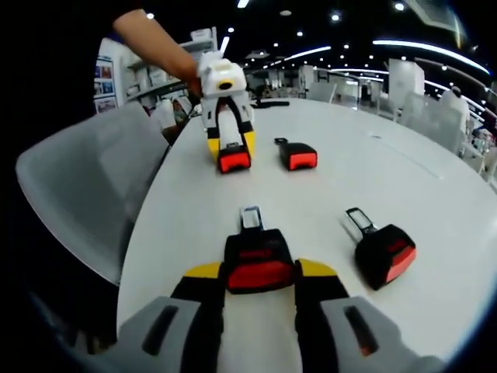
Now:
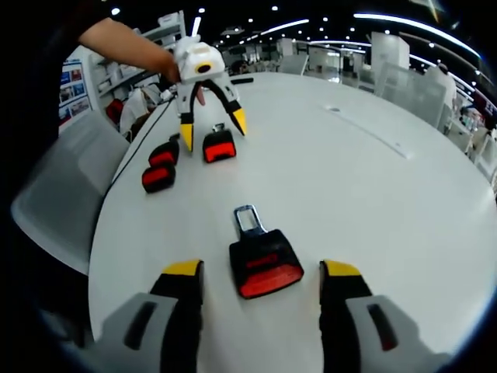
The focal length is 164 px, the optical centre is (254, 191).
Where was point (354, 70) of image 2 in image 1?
[372, 99]
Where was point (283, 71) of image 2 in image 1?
[310, 97]
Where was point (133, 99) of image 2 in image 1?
[162, 109]
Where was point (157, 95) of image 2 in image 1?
[190, 107]
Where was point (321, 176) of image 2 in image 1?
[390, 188]
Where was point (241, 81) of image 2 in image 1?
[278, 103]
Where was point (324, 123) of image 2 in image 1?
[373, 146]
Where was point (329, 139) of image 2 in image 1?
[383, 160]
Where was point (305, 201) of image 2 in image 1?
[388, 206]
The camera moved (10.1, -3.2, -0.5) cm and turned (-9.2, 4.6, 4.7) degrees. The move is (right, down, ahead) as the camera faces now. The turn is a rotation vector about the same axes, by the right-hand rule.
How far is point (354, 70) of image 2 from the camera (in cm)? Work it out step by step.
Match in image 1: (372, 99)
Lens distortion: too large to triangulate
Depth by eye ~ 340.2 cm
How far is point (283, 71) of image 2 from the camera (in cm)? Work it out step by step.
Match in image 1: (310, 97)
Lens distortion: too large to triangulate
Depth by eye ~ 137.8 cm
